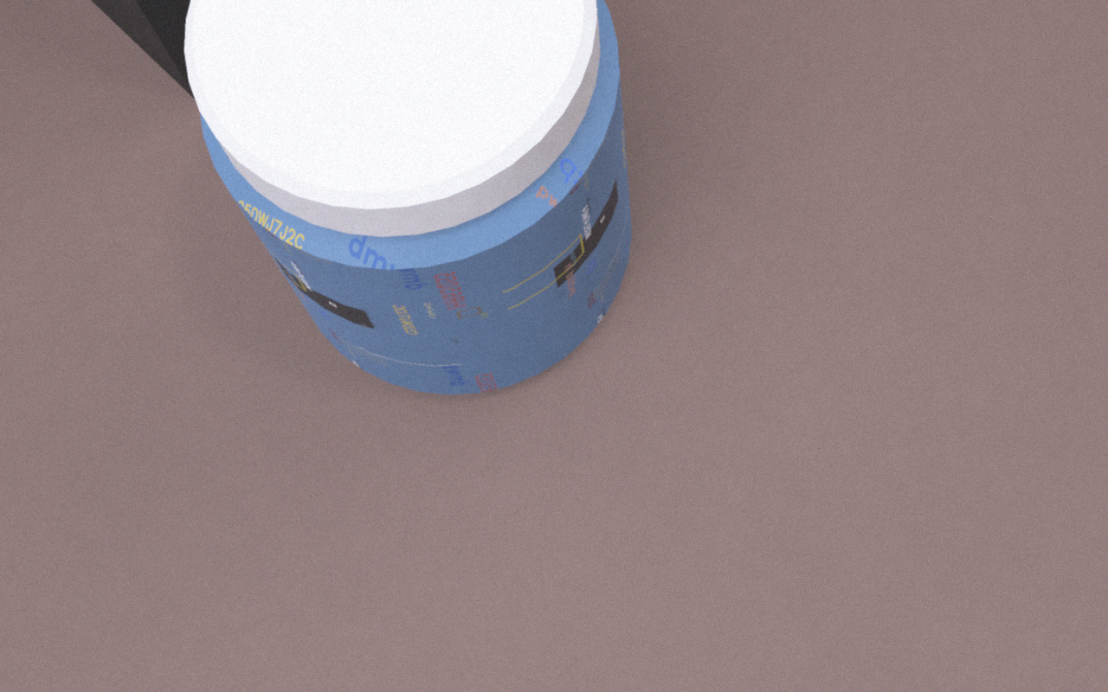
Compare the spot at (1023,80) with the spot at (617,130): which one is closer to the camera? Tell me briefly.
The spot at (617,130), I think.
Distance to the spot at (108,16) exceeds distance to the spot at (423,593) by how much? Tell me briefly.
5.4 centimeters farther.
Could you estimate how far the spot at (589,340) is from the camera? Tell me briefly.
Approximately 33.0 centimeters.
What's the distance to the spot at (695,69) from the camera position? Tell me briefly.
Around 35.1 centimeters.
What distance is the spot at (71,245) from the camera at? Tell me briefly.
It's 34.9 centimeters away.
